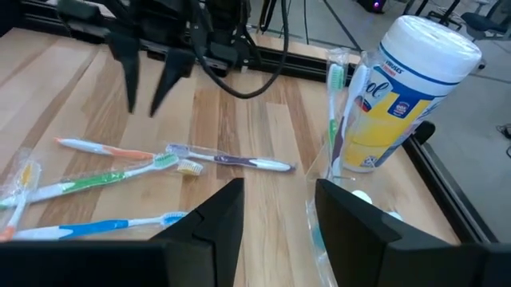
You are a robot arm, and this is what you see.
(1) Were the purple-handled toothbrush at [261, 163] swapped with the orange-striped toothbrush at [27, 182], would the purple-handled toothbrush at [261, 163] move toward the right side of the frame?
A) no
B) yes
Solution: A) no
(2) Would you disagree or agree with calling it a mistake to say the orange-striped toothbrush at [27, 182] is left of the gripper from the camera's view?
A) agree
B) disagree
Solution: B) disagree
